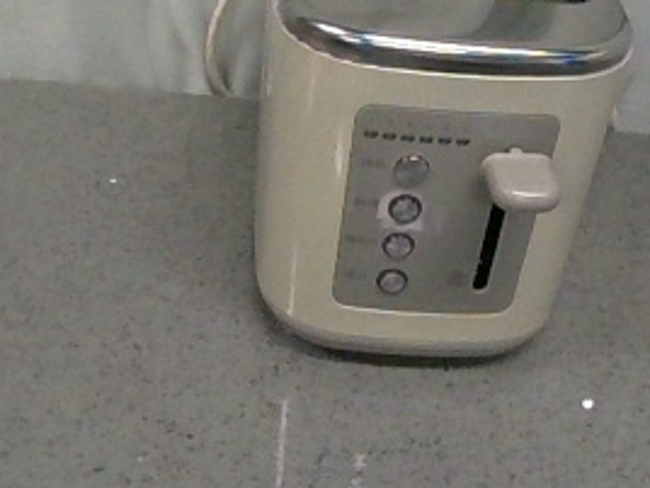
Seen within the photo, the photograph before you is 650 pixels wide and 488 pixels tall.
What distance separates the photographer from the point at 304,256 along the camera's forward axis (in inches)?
17.48

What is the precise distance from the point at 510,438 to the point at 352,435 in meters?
0.073

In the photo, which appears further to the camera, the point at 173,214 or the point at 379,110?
the point at 173,214

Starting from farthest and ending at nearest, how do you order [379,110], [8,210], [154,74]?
[154,74], [8,210], [379,110]

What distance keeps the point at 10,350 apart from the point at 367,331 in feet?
0.569

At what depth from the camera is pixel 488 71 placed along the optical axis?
1.253 feet

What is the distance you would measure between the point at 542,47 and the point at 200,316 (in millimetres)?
223

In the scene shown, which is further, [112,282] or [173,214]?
[173,214]

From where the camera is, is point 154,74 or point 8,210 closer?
point 8,210

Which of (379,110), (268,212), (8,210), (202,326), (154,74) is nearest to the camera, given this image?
(379,110)

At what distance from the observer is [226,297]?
1.687ft

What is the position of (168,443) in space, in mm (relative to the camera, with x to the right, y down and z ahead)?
(-70, 88, 438)

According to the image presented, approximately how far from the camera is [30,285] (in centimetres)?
50.9

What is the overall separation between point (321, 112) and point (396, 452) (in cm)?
15.8

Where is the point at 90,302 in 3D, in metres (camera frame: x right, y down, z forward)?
(-0.122, 0.030, 0.502)

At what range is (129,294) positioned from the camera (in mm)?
509

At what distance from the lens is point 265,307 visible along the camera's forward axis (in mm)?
510

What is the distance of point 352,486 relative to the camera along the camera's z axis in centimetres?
43.1

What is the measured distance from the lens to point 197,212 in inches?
22.37

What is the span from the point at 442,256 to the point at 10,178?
286 millimetres

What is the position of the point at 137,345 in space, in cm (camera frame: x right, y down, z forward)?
(-9.3, 5.0, 48.0)

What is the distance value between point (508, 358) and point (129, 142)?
0.278m

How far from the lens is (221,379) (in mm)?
469
